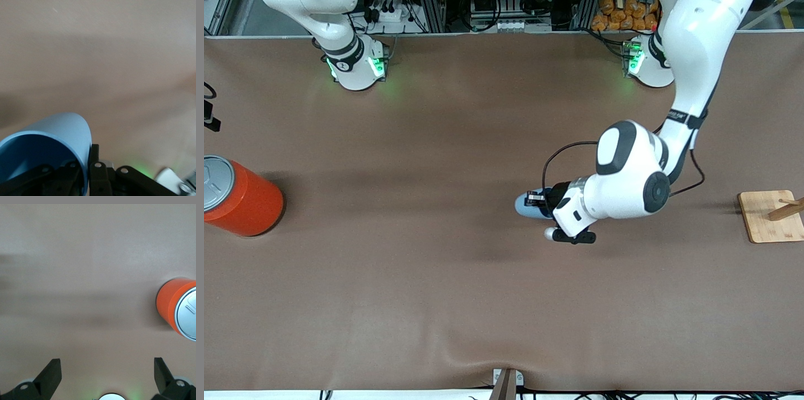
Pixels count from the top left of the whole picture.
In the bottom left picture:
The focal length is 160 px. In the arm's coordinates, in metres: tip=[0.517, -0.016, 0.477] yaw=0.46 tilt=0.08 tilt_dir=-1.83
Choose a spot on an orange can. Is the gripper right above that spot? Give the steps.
Orange can: at (190, 312)
Going straight down, the gripper lands at: (120, 296)
Gap right in the picture ≈ 0.199 m
Gap up in the picture ≈ -0.017 m
Picture right, in the arm's axes = (cos(yaw), sin(yaw)) = (cos(0.46), sin(0.46)) = (0.896, 0.444)
Picture up, in the arm's axes = (-sin(yaw), cos(yaw)) = (-0.444, 0.896)
Move = gap right × picture right + gap up × picture up = 0.199 × (0.896, 0.444) + (-0.017) × (-0.444, 0.896) = (0.186, 0.073) m
Target = tip + move = (0.517, -0.016) + (0.186, 0.073) = (0.703, 0.057) m
Distance to move = √(0.186² + 0.073²) = 0.200 m
Lined up (within 0.02 m)? 0.200 ≥ 0.02, so no
